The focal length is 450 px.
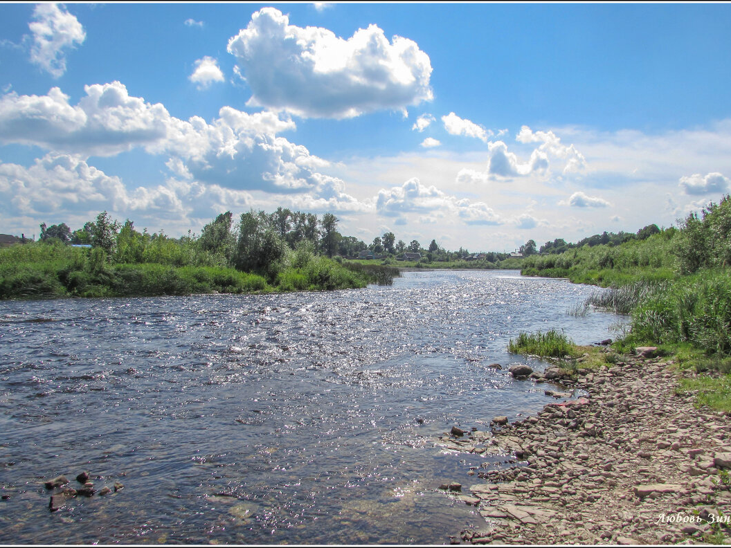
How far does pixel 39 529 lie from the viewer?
6.52 metres

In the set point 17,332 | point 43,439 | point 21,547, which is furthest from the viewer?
point 17,332

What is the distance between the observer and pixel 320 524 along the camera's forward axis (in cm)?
663

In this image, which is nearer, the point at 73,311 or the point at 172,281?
the point at 73,311

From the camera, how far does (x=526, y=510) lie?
661cm

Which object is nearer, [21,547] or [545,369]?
[21,547]

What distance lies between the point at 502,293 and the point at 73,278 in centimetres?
4009

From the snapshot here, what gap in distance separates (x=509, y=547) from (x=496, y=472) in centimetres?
215

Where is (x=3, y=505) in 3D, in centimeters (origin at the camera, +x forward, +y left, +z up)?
(712, 563, -361)

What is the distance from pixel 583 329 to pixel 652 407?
550 inches

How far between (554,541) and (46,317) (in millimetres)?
28600

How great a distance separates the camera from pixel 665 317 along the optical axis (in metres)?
16.9

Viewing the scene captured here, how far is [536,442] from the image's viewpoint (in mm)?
8936

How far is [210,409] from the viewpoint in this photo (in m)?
11.4

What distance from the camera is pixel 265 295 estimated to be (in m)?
45.5

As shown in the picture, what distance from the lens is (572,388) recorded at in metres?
12.8

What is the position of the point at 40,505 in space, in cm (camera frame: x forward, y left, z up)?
(708, 503, -359)

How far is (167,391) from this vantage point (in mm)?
12813

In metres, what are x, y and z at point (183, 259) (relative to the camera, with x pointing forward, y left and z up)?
(50.05, 20.02, 1.55)

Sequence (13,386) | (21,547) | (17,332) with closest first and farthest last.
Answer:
1. (21,547)
2. (13,386)
3. (17,332)

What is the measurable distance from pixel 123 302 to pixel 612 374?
33682mm

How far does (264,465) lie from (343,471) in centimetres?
150

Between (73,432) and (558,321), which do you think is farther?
(558,321)
